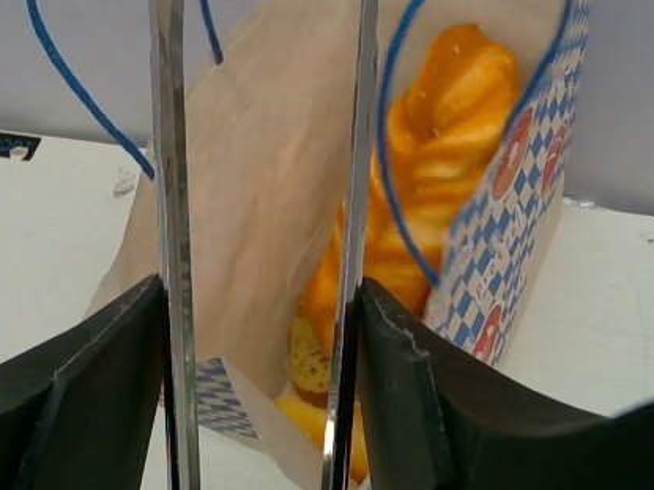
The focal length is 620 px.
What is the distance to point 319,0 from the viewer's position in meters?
0.355

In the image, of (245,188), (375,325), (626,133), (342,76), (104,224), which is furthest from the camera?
(104,224)

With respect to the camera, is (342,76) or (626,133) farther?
(626,133)

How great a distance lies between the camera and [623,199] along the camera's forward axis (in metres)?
0.514

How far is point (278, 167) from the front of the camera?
1.290ft

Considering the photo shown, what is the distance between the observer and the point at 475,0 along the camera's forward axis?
13.44 inches

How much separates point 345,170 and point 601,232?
0.218m

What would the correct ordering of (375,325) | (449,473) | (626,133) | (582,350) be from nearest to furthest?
1. (449,473)
2. (375,325)
3. (626,133)
4. (582,350)

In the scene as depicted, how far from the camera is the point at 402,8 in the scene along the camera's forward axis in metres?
0.365

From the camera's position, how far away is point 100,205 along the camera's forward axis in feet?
2.175

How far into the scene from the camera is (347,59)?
39.6 centimetres

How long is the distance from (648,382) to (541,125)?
9.30 inches

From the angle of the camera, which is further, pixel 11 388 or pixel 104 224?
pixel 104 224

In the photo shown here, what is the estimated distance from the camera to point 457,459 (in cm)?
6.3

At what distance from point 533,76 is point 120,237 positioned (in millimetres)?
442

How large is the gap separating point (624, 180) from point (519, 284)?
0.185m

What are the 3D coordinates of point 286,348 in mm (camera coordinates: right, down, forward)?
(-32, 80, 481)

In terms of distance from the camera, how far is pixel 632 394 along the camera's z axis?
18.05 inches

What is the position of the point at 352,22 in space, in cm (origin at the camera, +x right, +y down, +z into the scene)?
(1.5, -13.6, 37.5)

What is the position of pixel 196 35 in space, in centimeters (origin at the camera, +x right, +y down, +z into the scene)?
(-10.5, -16.8, 48.2)

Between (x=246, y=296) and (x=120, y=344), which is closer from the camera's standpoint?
(x=120, y=344)

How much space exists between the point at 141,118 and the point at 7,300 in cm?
24.1

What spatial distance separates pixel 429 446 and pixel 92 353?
0.053 metres
